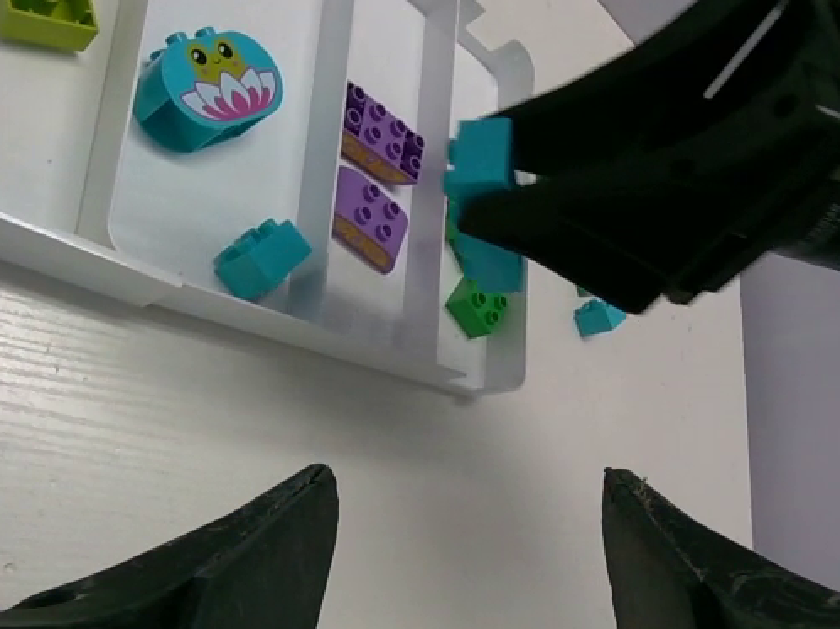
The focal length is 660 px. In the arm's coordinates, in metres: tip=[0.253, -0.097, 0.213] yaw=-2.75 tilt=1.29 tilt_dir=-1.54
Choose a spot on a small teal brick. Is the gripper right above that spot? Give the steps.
Small teal brick: pixel (260, 258)
Spot straight below the gripper: (104, 517)
Gap right in the picture ~ 0.035 m
Gap up in the picture ~ 0.117 m
Picture right, in the arm's axes = (cos(yaw), sin(yaw)) = (cos(-2.75), sin(-2.75)) = (-0.924, -0.382)
Picture up, in the arm's axes = (-sin(yaw), cos(yaw)) = (0.382, -0.924)
Move = gap right * picture right + gap up * picture up = 0.035 * (-0.924, -0.382) + 0.117 * (0.382, -0.924) = (0.012, -0.121) m
Target = tip + move = (0.253, -0.097) + (0.012, -0.121) = (0.265, -0.218) m
Length of the move = sqrt(0.012**2 + (-0.121)**2) = 0.122 m
Lined up (within 0.02 m)? 0.122 >= 0.02, so no
